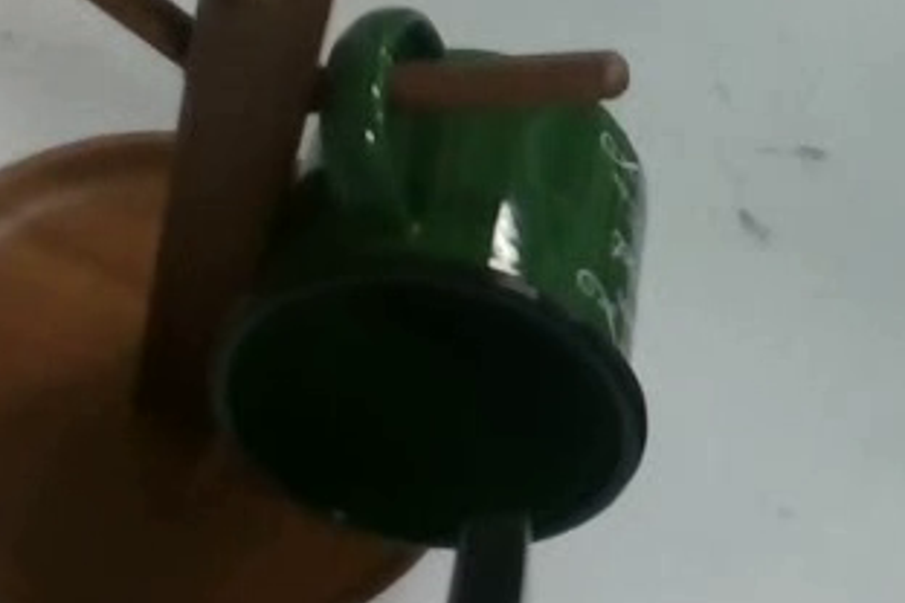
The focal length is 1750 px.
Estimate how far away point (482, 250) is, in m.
0.349
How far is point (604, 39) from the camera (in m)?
0.588
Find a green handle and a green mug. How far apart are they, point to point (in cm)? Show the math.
Green handle: at (355, 123), depth ≈ 33.9 cm
Green mug: at (424, 375), depth ≈ 41.5 cm
Gap in the image plane ≈ 5.5 cm
Depth gap = 41.5 − 33.9 = 7.6 cm
Total distance = √(gap in the image plane² + depth gap²) = √(5.5² + 7.6²) = 9.4 cm
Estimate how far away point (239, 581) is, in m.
0.430
